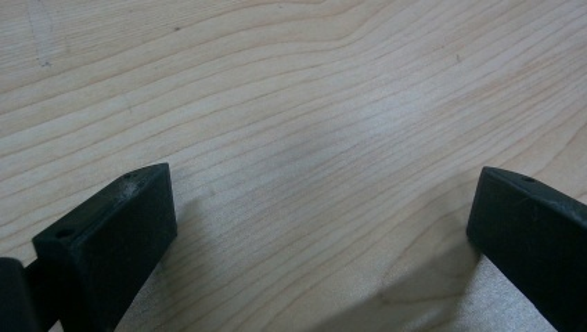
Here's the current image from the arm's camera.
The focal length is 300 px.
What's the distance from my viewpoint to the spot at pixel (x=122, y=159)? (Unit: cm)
It's about 10.5 cm away.
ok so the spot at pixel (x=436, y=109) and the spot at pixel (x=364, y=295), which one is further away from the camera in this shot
I think the spot at pixel (x=436, y=109).
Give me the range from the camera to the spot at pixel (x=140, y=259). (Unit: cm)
7.1 cm, roughly.
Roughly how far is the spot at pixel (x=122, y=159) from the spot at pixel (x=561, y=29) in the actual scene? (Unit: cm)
Estimated: 19.2 cm.
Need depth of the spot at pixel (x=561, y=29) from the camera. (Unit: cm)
Approximately 13.5 cm.
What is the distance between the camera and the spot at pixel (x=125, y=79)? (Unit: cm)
About 12.0 cm.
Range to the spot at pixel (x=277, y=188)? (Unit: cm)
Around 10.1 cm.
